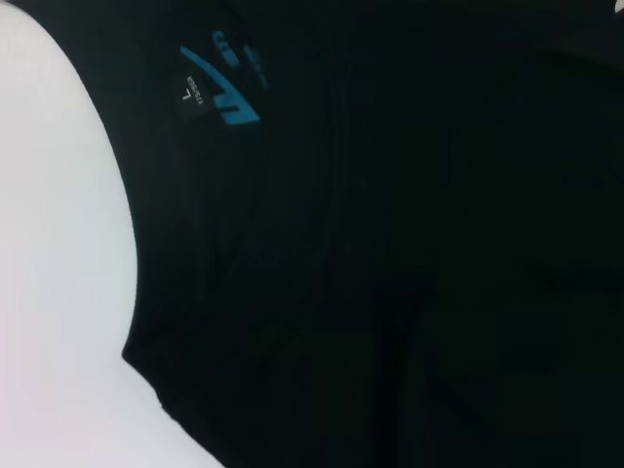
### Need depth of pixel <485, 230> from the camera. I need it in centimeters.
21.6 cm

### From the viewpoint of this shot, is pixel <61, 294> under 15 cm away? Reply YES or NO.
NO

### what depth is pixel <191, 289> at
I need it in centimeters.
21.5 cm

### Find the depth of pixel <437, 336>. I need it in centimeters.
21.0 cm

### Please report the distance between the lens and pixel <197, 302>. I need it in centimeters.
21.4 cm

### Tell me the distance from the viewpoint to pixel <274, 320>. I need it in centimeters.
21.2 cm

